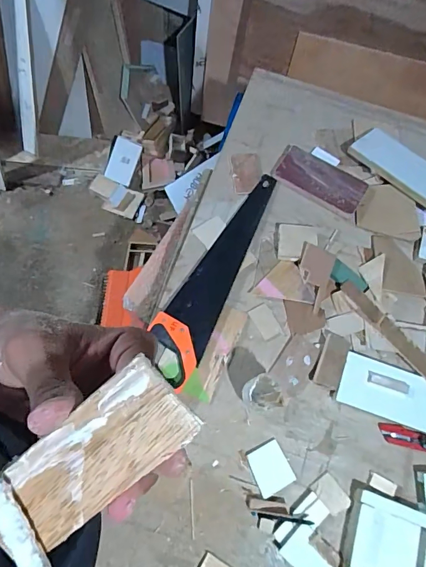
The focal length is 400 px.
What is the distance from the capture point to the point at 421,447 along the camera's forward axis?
0.69 meters

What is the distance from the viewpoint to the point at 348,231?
856 millimetres

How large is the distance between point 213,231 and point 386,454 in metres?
0.53

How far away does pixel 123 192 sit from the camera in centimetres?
166.9

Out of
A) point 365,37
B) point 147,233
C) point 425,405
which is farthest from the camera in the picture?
point 147,233

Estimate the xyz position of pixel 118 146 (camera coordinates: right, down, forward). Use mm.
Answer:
(-377, -551, 1654)

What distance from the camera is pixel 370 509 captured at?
0.65 metres

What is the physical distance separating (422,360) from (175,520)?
526 millimetres

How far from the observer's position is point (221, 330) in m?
0.77

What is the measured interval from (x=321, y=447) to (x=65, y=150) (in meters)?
1.54

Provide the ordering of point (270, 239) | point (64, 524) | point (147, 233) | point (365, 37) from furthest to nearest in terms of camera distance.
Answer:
point (147, 233), point (365, 37), point (270, 239), point (64, 524)

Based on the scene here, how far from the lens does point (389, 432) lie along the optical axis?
71.5 centimetres

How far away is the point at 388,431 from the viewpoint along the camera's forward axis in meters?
0.72

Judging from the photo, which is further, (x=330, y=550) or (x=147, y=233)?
(x=147, y=233)

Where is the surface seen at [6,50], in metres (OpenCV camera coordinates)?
(-0.720, -0.817, 1.456)

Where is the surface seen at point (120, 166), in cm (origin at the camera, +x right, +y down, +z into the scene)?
(-37.2, -47.0, 165.9)

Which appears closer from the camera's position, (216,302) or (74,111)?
(216,302)

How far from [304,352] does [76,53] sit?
1.47 metres

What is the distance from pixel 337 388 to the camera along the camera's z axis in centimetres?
72.9

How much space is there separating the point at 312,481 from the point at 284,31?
4.090 feet

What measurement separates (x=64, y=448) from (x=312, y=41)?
1.42 meters

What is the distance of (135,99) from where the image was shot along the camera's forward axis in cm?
166.3

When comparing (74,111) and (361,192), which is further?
(74,111)
